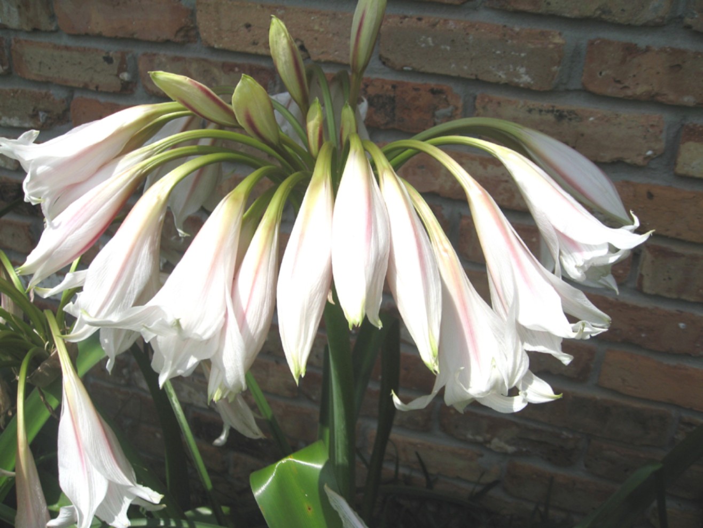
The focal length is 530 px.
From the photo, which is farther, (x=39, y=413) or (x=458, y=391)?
(x=39, y=413)

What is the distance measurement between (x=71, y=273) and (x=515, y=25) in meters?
0.61

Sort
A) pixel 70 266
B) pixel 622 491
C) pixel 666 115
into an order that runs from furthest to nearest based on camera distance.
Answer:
pixel 70 266 → pixel 666 115 → pixel 622 491

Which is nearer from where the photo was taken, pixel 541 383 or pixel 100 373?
pixel 541 383

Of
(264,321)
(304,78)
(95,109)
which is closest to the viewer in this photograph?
(264,321)

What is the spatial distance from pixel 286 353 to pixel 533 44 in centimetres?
57

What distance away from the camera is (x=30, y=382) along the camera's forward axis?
553 millimetres

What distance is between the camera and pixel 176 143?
0.44 metres

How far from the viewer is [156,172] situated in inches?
20.4

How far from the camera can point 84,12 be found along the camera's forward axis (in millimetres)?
851

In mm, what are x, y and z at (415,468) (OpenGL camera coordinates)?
(121, -387, -1007)

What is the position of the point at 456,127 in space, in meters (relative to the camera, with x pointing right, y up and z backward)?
(0.09, 0.12, -0.47)

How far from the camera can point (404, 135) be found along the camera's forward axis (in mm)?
805

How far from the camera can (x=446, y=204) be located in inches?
32.2

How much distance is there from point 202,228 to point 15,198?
849mm

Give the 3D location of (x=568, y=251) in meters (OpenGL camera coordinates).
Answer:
(0.16, 0.01, -0.40)

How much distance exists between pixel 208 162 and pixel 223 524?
1.78 ft

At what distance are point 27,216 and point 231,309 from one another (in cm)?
88

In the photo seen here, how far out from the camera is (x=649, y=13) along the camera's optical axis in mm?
653

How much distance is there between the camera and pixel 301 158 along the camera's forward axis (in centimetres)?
48

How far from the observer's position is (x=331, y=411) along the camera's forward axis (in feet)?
1.94

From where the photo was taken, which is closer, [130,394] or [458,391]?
[458,391]

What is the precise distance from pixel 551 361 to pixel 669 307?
187mm
